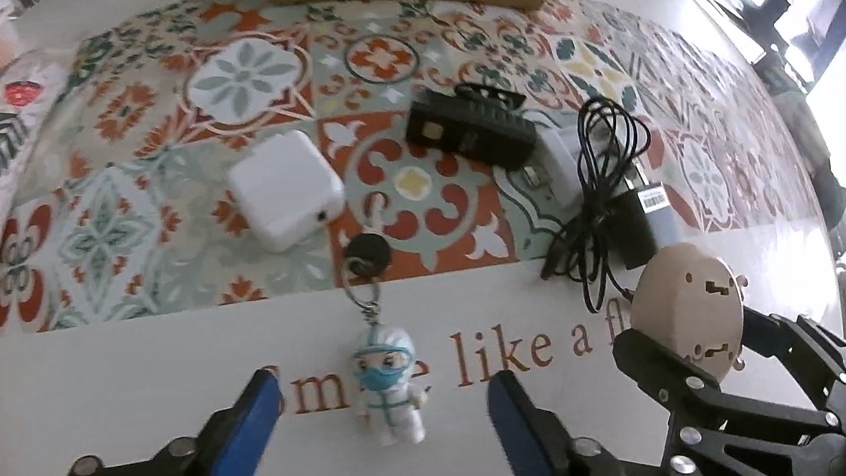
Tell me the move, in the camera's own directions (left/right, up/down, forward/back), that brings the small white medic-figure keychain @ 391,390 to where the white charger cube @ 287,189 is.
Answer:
left: 0.044 m, then up: 0.083 m, then forward: 0.010 m
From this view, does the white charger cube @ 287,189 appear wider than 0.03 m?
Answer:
yes
